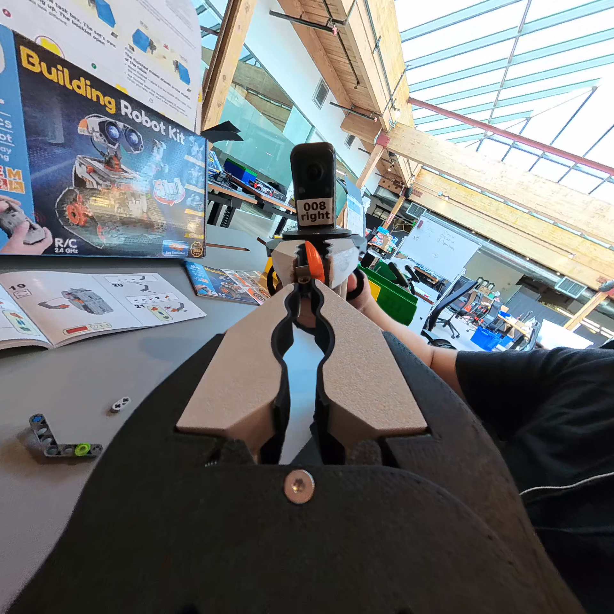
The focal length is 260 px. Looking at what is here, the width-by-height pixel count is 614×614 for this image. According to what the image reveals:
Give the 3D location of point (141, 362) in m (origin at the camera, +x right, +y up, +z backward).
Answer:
(-0.174, -0.058, -0.271)

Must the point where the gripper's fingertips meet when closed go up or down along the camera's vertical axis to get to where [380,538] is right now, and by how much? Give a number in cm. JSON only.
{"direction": "down", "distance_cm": 5.3}

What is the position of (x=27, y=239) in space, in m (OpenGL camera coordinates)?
(-0.316, 0.077, -0.291)

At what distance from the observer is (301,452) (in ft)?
0.872

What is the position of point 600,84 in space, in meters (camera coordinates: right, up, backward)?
(5.062, 3.832, -4.445)

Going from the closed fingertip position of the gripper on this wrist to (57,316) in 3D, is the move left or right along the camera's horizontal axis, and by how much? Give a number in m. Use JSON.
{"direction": "left", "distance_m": 0.251}

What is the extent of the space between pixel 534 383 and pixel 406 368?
1.257 feet

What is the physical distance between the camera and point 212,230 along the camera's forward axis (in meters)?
0.810

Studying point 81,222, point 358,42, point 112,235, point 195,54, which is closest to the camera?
point 81,222

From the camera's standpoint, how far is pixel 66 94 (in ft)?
0.979

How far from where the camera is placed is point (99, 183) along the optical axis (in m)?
0.342

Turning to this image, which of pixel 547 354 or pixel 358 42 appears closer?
pixel 547 354

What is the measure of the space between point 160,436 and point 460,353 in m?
0.458

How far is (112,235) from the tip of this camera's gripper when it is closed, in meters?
0.361

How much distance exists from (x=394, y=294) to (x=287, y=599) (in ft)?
2.895

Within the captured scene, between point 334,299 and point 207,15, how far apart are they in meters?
5.300

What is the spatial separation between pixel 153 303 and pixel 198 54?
50.3 cm

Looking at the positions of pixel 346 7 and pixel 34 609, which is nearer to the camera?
pixel 34 609

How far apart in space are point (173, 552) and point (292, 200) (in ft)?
11.967

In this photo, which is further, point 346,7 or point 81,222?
point 346,7

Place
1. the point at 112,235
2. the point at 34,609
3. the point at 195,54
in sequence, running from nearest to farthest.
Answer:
the point at 34,609
the point at 112,235
the point at 195,54

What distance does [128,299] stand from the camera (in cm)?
34.2

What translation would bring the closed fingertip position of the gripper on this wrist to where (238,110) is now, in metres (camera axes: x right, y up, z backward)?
(-1.183, 3.398, -4.313)

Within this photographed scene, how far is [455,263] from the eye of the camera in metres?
3.621

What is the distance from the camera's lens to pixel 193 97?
1.681 feet

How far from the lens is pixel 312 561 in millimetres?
41

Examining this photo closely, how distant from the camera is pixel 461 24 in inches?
172.61
